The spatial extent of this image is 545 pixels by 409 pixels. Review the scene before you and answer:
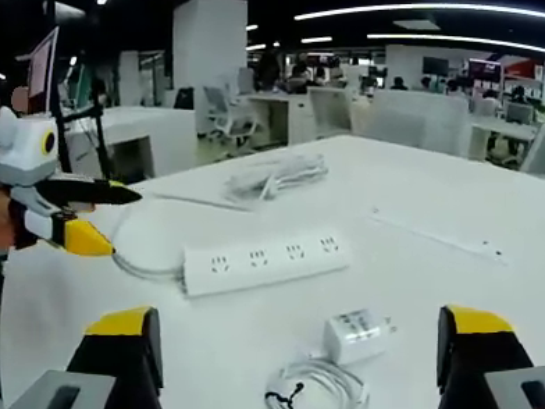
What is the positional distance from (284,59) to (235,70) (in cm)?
155.7

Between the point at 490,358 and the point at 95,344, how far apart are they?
12.5 centimetres

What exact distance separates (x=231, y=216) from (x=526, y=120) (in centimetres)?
387.9

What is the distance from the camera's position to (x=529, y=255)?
32.0 centimetres

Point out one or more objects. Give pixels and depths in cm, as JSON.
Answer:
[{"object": "white charger", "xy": [358, 335], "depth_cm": 21.3}, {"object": "white power strip", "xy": [264, 262], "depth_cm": 33.2}, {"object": "flat white bar", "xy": [435, 233], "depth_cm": 41.5}]

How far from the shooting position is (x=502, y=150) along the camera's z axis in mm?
2951

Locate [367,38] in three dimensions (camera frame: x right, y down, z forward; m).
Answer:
(1.746, -3.127, 4.684)

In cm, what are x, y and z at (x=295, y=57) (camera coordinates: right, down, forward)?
(38.5, -270.6, 494.5)

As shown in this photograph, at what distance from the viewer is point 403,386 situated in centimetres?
19.3

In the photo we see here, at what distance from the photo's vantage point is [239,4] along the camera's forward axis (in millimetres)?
4131

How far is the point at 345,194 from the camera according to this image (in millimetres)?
576

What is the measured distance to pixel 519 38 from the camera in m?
3.18

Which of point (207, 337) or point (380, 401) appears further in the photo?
point (207, 337)

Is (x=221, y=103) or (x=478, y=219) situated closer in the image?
(x=478, y=219)

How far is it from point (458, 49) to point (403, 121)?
15.842 ft

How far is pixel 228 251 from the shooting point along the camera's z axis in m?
0.34

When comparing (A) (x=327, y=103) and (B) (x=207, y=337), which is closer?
(B) (x=207, y=337)

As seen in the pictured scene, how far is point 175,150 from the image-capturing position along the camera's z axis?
2143 mm
